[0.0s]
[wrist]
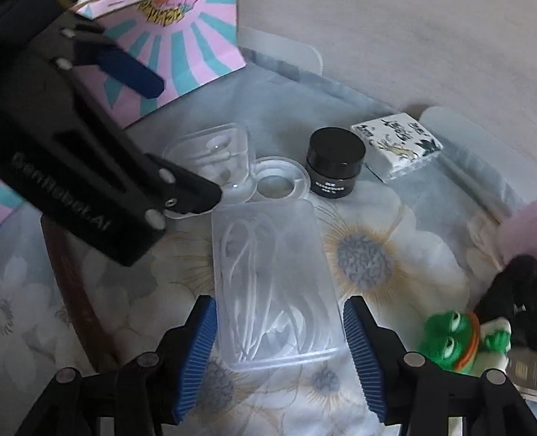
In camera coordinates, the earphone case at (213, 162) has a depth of 18.4 cm.
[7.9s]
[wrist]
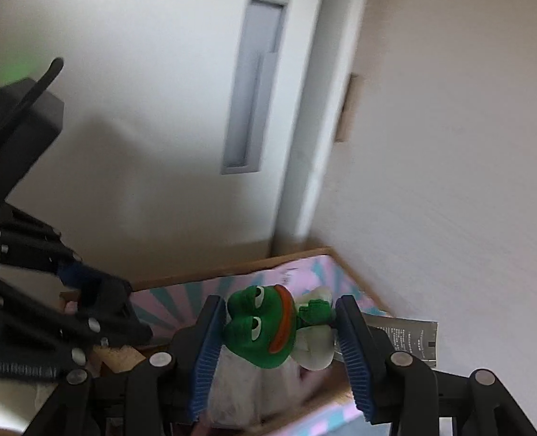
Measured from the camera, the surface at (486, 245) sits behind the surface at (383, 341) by 12.1 cm.
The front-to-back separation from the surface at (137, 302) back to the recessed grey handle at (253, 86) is 5.0 cm.
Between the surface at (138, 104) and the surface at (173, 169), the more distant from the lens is the surface at (173, 169).
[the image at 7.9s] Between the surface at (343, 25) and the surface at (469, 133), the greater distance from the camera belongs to the surface at (343, 25).
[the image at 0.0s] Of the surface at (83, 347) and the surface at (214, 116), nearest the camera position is the surface at (83, 347).
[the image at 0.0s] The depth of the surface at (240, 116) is 24.2 cm.
